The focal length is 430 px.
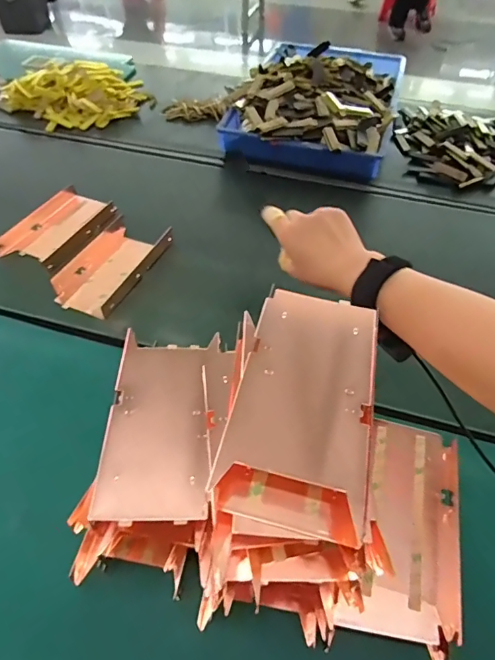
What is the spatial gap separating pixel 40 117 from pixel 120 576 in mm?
810

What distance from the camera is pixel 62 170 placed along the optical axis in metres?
0.761

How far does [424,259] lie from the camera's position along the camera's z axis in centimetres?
73.3

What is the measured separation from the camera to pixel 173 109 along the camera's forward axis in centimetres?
84.0

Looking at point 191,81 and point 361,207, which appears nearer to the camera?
point 361,207

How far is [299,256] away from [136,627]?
344 mm

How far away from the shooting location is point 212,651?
0.351 m

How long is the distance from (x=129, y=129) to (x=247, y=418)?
73.6 cm

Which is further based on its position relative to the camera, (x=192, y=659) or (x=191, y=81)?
(x=191, y=81)

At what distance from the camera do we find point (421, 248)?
28.59 inches

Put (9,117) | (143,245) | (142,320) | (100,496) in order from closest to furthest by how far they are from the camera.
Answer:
(100,496)
(142,320)
(143,245)
(9,117)

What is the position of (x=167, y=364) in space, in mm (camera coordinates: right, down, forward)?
(-68, 29, 370)

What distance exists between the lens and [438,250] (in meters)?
0.714

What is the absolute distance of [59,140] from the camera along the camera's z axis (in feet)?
2.589

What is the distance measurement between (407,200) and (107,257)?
0.471m

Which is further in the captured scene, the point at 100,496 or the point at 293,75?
the point at 293,75

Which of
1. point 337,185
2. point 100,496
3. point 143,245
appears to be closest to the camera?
point 100,496

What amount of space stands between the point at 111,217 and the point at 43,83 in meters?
0.410

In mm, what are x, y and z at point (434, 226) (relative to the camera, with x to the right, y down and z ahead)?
(300, -166, 695)

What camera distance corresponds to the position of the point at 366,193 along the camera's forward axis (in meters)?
0.711

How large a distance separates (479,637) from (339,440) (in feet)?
0.805

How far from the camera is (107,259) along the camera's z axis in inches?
23.23

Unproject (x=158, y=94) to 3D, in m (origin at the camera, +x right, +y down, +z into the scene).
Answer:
(-0.181, -0.479, 0.881)
